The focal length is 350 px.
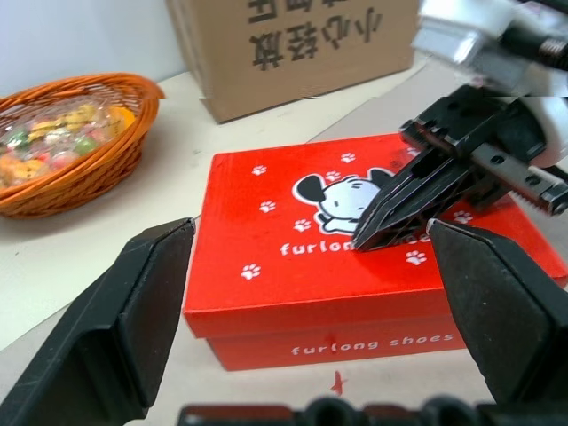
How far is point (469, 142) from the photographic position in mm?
163

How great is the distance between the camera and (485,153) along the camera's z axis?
162mm

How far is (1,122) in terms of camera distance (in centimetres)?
45.1

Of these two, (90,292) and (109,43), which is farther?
(109,43)

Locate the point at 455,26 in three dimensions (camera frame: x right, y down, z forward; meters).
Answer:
(0.070, -0.076, 0.139)

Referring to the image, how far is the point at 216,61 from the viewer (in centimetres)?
43.4

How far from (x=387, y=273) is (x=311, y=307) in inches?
1.68

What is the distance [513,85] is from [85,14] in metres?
0.595

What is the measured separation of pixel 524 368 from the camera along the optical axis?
0.212ft

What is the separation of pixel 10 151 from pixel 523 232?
0.486 meters

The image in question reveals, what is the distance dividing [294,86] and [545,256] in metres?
0.392

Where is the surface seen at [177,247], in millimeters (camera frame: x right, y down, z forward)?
(-26, 8, 87)

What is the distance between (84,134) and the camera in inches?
15.75

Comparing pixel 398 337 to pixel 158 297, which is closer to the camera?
pixel 158 297

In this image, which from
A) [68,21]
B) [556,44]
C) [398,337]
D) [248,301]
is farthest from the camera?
[68,21]

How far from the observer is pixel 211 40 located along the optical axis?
1.377 feet

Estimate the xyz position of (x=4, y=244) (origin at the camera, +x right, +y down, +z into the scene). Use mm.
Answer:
(-282, 31, 348)

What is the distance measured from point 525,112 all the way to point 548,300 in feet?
0.445

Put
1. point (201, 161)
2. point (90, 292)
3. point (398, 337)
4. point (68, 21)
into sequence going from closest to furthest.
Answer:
point (90, 292)
point (398, 337)
point (201, 161)
point (68, 21)

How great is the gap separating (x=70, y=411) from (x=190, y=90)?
57.5 cm

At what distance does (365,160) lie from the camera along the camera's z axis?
255 mm

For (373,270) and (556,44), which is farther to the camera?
(373,270)

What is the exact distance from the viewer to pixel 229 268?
0.630 ft
